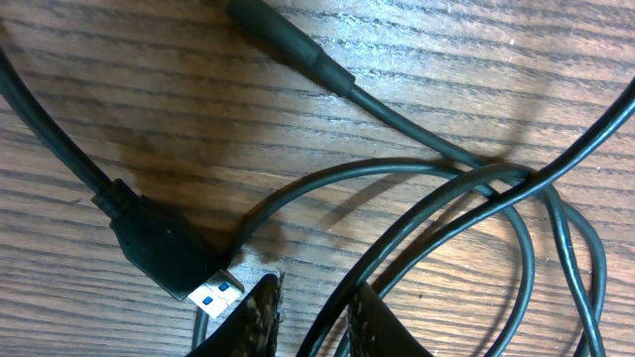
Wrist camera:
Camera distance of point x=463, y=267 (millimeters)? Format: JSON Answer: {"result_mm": 120}
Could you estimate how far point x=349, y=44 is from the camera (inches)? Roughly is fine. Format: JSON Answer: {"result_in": 3}
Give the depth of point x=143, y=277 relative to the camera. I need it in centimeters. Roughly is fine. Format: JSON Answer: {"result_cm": 10}
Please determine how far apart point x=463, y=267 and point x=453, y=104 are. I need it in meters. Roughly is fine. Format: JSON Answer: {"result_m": 0.06}
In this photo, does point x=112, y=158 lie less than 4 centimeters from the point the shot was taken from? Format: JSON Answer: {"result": false}
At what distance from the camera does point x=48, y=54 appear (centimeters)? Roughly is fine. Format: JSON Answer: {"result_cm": 8}
